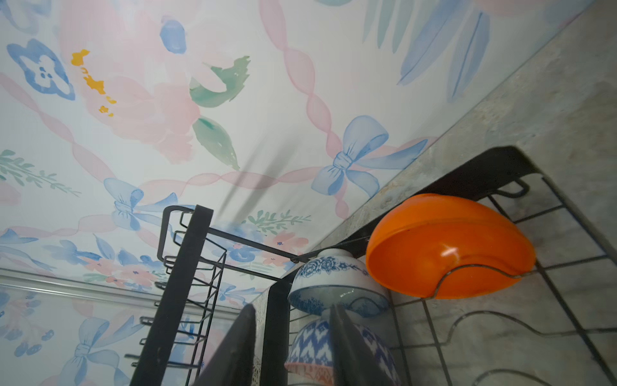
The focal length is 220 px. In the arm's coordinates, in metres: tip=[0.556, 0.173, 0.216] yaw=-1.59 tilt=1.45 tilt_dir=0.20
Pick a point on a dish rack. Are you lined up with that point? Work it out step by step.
Dish rack: at (502, 165)
Going straight down, the gripper lands at: (516, 370)
Offset right in the image: about 0.087 m (as if seen from straight overhead; perspective puts the point's pixel left of the landing spot)
Offset up in the image: about 0.099 m
Image right, in the arm's axes = (cos(yaw), sin(yaw)) = (cos(-1.59), sin(-1.59)) = (-0.019, -1.000)
Image up, in the arm's axes = (-sin(yaw), cos(yaw)) = (1.000, -0.019)
Move = offset right * image right + offset up * image up = 0.087 * (-0.019, -1.000) + 0.099 * (1.000, -0.019) = (0.097, -0.089) m
Target = tip + move = (0.556, 0.173) + (0.097, -0.089) = (0.653, 0.084) m
Distance to move = sqrt(0.097^2 + (-0.089)^2) = 0.132 m
Lined up (within 0.02 m)? 0.132 >= 0.02, so no
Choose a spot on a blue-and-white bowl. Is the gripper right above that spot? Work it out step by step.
Blue-and-white bowl: at (333, 279)
Going straight down, the gripper lands at: (516, 370)
Offset right in the image: about -0.071 m
Offset up in the image: about 0.075 m
Image right, in the arm's axes = (cos(yaw), sin(yaw)) = (cos(-1.59), sin(-1.59)) = (-0.019, -1.000)
Image up, in the arm's axes = (-sin(yaw), cos(yaw)) = (1.000, -0.019)
Move = offset right * image right + offset up * image up = -0.071 * (-0.019, -1.000) + 0.075 * (1.000, -0.019) = (0.076, 0.070) m
Target = tip + move = (0.556, 0.173) + (0.076, 0.070) = (0.632, 0.243) m
Distance to move = sqrt(0.076^2 + 0.070^2) = 0.103 m
Lined up (within 0.02 m)? 0.103 >= 0.02, so no
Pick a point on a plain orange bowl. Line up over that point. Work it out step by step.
Plain orange bowl: at (438, 234)
Going straight down, the gripper lands at: (516, 370)
Offset right in the image: about 0.025 m (as if seen from straight overhead; perspective puts the point's pixel left of the landing spot)
Offset up in the image: about 0.076 m
Image right, in the arm's axes = (cos(yaw), sin(yaw)) = (cos(-1.59), sin(-1.59)) = (-0.019, -1.000)
Image up, in the arm's axes = (-sin(yaw), cos(yaw)) = (1.000, -0.019)
Move = offset right * image right + offset up * image up = 0.025 * (-0.019, -1.000) + 0.076 * (1.000, -0.019) = (0.076, -0.026) m
Target = tip + move = (0.556, 0.173) + (0.076, -0.026) = (0.632, 0.147) m
Distance to move = sqrt(0.076^2 + (-0.026)^2) = 0.080 m
Lined up already (within 0.02 m)? 0.080 >= 0.02, so no
